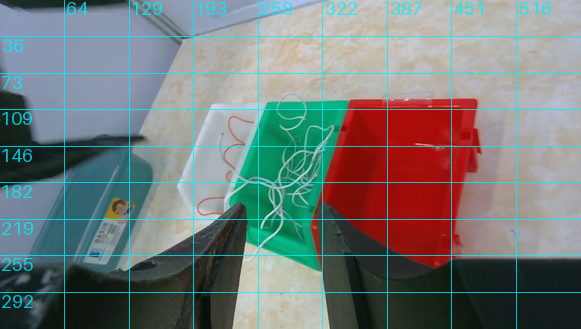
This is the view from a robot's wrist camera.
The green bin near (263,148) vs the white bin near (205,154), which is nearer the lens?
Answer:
the green bin
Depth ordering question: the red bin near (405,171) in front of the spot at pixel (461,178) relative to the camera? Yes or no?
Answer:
no
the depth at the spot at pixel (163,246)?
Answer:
532 mm
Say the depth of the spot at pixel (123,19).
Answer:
760 mm
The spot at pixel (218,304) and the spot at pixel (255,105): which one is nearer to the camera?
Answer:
the spot at pixel (218,304)
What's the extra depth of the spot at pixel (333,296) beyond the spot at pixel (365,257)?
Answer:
22 mm
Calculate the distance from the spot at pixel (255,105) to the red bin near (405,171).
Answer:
212 mm
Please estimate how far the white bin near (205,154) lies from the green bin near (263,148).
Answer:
121 mm
